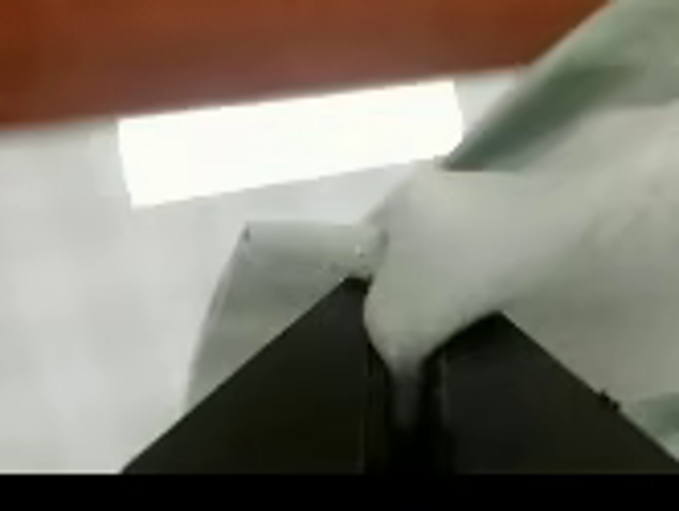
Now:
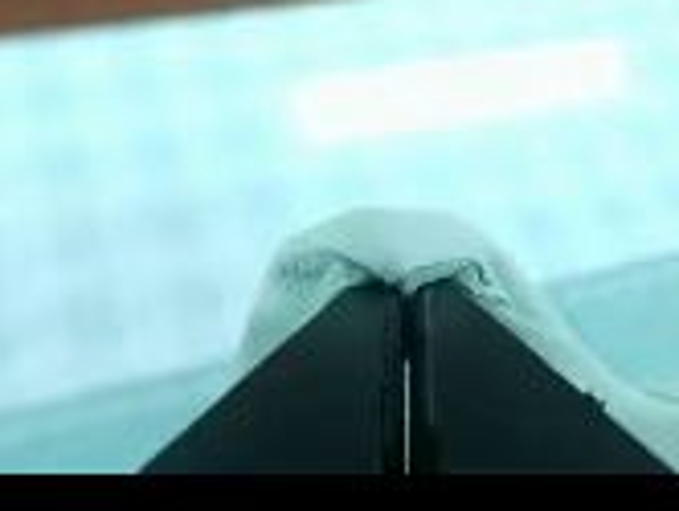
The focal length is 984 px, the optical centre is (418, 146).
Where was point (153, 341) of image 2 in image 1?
out of view
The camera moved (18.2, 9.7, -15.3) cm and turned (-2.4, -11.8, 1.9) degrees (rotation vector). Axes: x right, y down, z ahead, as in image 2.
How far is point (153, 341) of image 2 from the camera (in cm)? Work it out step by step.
In image 1: out of view, so can't triangulate
Estimated depth: about 72.9 cm
